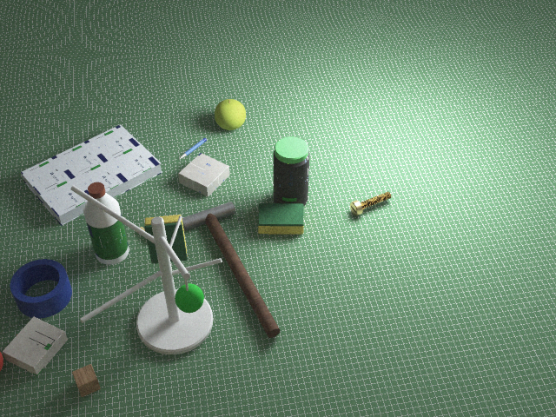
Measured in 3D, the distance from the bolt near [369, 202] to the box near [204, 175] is 36 centimetres.
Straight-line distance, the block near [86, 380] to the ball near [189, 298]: 30 centimetres.
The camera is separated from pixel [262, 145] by 169 centimetres.
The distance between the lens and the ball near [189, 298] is 107 centimetres.
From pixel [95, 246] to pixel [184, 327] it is 25 centimetres.
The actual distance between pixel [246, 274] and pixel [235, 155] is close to 37 centimetres.
